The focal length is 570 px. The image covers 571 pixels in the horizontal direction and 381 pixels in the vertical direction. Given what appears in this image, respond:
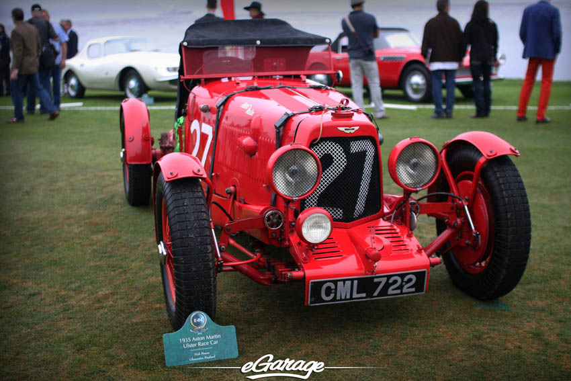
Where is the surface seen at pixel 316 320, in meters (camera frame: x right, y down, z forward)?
(0.18, 0.75, 3.25)

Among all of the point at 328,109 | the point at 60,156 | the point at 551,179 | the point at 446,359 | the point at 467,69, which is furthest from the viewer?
the point at 467,69

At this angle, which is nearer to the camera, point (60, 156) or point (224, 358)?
point (224, 358)

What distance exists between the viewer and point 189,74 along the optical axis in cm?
459

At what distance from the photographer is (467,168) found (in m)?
3.56

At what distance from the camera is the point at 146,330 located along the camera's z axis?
10.2ft

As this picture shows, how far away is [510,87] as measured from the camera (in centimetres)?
1605

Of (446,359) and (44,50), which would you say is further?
(44,50)

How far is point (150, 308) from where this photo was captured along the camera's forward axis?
3402 mm

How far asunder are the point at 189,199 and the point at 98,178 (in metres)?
4.04

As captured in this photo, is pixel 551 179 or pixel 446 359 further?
pixel 551 179

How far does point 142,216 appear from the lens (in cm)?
517

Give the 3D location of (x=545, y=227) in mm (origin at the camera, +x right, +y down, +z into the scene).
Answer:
(2164, 308, 4730)

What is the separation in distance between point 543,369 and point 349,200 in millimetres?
1308

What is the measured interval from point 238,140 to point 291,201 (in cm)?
85

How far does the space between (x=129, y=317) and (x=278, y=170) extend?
126 centimetres

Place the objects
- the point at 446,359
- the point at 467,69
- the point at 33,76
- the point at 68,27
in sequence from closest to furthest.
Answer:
1. the point at 446,359
2. the point at 33,76
3. the point at 467,69
4. the point at 68,27

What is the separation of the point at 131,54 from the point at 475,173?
37.4ft

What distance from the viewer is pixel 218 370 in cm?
273

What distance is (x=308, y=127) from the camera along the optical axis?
10.3 feet

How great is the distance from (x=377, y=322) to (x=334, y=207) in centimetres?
69

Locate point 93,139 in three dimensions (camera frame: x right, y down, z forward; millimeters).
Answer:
(-3054, -810, 9008)

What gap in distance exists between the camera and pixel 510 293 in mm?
3568
